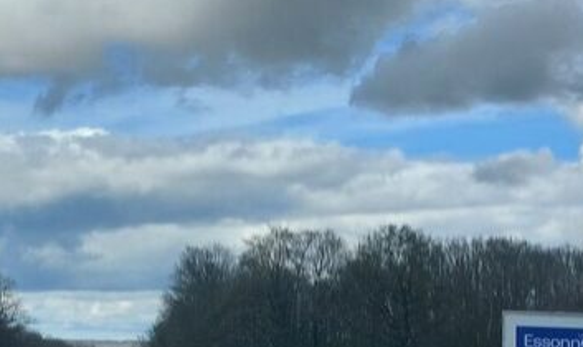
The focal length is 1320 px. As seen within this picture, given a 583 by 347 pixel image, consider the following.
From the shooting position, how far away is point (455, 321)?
7630 centimetres

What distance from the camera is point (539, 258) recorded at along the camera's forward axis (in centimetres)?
7428

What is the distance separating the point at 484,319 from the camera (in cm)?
6798

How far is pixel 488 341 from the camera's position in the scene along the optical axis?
63772 millimetres

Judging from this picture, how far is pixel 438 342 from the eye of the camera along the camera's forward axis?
79397mm
